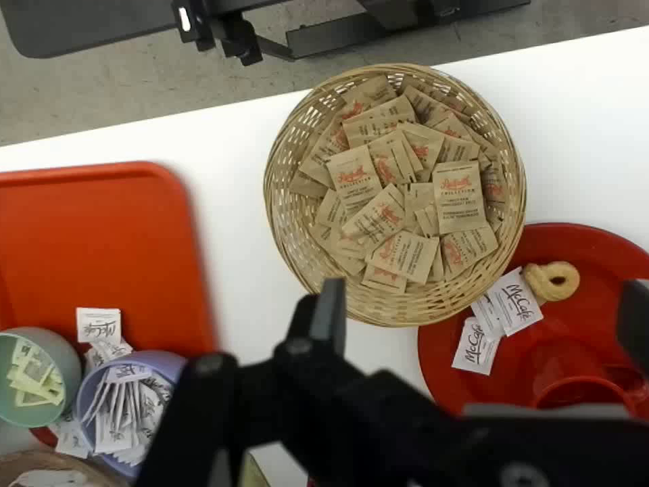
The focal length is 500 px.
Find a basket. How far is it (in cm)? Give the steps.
Position in the image: (431, 302)
Endpoints: (283, 125), (508, 261)
Apparent size = √((508 − 283)² + (261 − 125)²) = 263 px
True size ≈ 22.6 cm
Depth = focal length × true size / apparent size = 500 × 22.6 / 263 = 43.0 cm
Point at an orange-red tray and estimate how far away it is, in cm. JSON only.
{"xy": [80, 234], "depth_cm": 56.4}
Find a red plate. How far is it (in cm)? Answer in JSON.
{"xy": [609, 259], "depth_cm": 48.5}
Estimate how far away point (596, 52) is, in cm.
44.0
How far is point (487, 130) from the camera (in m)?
0.417
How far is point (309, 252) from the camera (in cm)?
46.9
